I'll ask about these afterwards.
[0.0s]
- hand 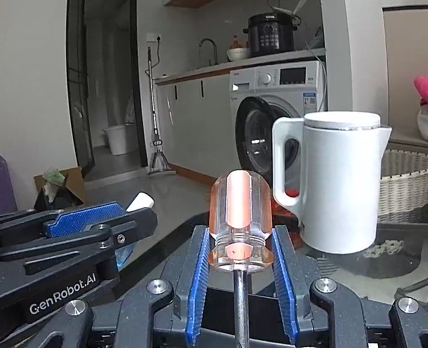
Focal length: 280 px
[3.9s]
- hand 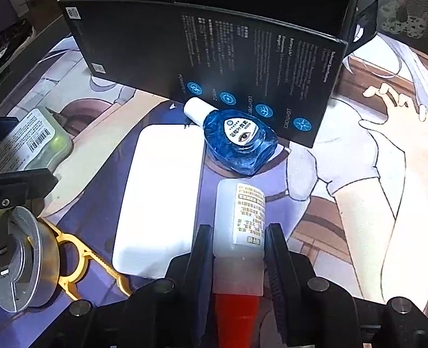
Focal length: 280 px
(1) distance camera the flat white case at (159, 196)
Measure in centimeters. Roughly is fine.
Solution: 14 cm.
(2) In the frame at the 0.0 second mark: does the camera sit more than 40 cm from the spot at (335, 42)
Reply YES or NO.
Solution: YES.
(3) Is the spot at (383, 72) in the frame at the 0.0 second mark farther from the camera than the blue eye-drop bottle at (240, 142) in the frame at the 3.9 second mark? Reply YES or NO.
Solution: YES.
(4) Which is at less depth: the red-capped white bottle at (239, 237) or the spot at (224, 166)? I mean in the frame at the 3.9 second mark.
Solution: The red-capped white bottle at (239, 237).
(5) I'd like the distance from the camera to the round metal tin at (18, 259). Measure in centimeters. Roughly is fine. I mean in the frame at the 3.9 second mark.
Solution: 11 cm.
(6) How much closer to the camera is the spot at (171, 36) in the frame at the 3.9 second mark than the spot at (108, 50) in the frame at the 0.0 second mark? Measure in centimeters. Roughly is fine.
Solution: 350 cm.
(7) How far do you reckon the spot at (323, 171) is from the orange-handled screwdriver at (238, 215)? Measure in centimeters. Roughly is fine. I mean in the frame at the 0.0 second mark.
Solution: 33 cm.
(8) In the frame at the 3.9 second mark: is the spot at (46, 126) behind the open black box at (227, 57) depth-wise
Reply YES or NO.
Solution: YES.
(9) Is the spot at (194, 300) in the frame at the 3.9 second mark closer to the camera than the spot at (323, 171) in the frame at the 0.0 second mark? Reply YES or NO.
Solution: YES.
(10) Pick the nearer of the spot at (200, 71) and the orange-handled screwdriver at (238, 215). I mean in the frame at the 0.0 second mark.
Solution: The orange-handled screwdriver at (238, 215).
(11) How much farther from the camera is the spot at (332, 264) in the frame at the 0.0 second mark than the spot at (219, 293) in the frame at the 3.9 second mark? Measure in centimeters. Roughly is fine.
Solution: 28 cm.
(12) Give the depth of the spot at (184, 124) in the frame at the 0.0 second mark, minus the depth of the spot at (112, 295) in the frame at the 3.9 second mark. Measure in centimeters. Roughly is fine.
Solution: 212 cm.
